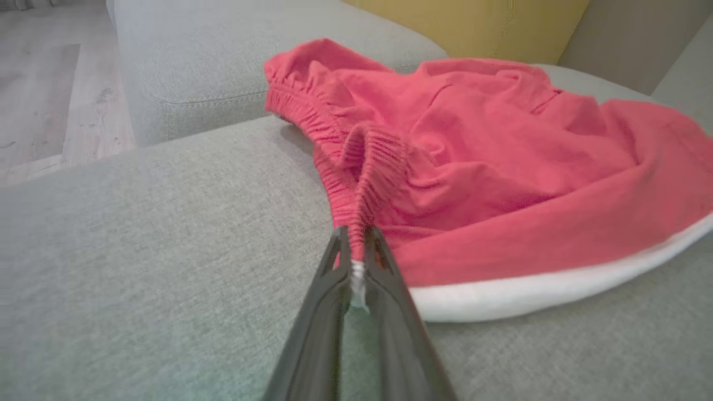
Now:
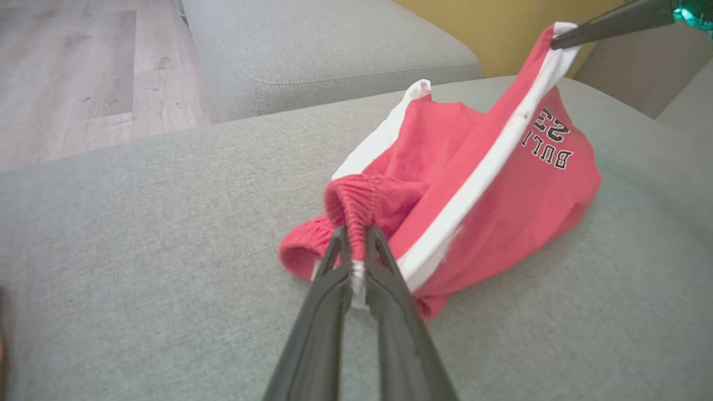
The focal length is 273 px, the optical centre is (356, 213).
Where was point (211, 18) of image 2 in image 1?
[127, 34]
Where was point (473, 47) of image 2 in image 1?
[441, 43]
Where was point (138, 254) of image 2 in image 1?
out of view
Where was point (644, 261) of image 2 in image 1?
out of view
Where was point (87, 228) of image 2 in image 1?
out of view
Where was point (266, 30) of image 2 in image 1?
[184, 38]
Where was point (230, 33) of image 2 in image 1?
[141, 47]
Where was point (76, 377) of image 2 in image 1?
out of view
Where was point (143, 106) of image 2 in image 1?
[75, 145]
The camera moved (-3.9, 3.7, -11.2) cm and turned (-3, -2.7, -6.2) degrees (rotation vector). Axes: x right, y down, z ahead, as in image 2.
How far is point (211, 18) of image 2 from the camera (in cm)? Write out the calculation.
Same point in image 1: (127, 34)
Lens distortion: too large to triangulate
Depth by eye ≈ 59.3 cm
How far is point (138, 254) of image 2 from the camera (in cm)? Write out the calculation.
Same point in image 1: out of view, so can't triangulate
Depth by eye ≈ 16.7 cm
